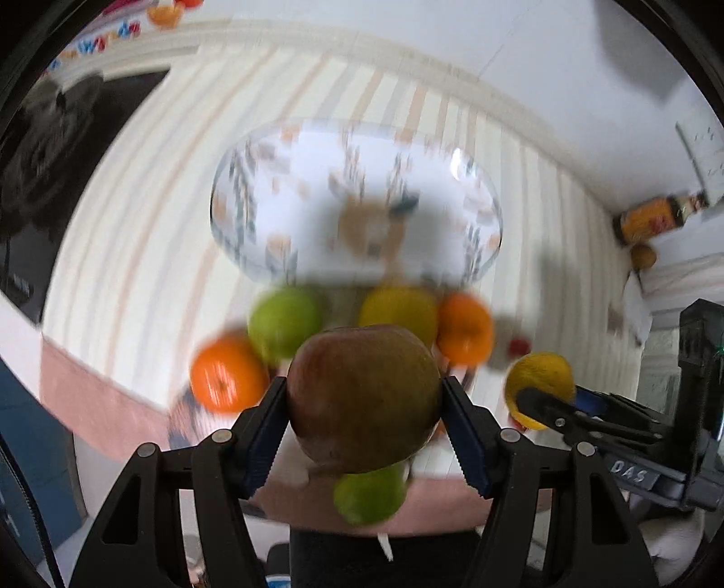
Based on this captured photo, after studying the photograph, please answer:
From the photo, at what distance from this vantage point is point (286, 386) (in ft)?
0.33

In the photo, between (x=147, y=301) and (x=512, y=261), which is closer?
(x=147, y=301)

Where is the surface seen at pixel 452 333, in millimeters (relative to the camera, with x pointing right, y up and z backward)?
(65, -19, -197)

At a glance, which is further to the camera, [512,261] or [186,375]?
[512,261]

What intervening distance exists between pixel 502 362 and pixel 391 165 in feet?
0.74

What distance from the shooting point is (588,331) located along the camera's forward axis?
0.29 metres

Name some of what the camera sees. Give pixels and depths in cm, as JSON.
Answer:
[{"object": "brown-green fruit", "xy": [364, 398], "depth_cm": 8.3}, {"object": "plate", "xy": [299, 217], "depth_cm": 22.2}]

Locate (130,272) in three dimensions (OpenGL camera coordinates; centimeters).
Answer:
(-21.8, 3.3, -19.0)

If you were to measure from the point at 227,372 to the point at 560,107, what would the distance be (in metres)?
0.51

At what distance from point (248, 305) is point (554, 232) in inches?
14.58

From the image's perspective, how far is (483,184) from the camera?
252 millimetres

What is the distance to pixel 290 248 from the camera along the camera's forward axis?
0.706 ft

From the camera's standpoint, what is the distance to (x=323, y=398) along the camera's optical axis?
8.4cm

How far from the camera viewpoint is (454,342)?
0.647 ft

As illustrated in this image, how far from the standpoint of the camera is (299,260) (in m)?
0.21

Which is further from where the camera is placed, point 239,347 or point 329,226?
point 329,226

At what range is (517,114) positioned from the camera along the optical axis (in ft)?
0.94

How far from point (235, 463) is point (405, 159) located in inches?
10.90
